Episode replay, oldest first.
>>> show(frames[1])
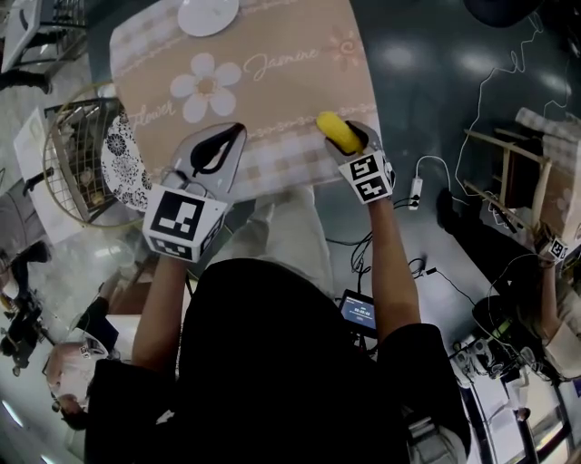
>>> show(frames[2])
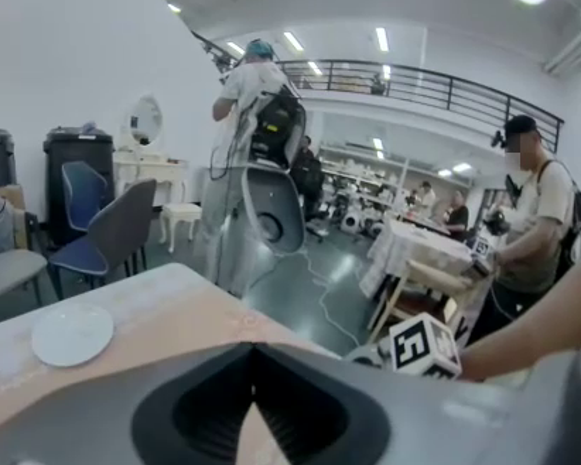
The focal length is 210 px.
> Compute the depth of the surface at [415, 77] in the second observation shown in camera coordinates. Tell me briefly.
3.99 m or so.
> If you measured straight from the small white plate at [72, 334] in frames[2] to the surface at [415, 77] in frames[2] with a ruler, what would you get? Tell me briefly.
6.17 m
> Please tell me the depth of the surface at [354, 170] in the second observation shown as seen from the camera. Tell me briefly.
It's roughly 4.95 m from the lens.
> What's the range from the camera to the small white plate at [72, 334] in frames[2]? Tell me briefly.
That's 0.23 m.
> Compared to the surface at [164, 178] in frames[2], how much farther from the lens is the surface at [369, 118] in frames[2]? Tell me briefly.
Looks like 2.07 m.
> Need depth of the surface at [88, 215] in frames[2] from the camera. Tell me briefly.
About 1.04 m.
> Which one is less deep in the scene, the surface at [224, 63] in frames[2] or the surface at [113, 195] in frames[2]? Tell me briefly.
The surface at [113, 195] in frames[2], by the look of it.
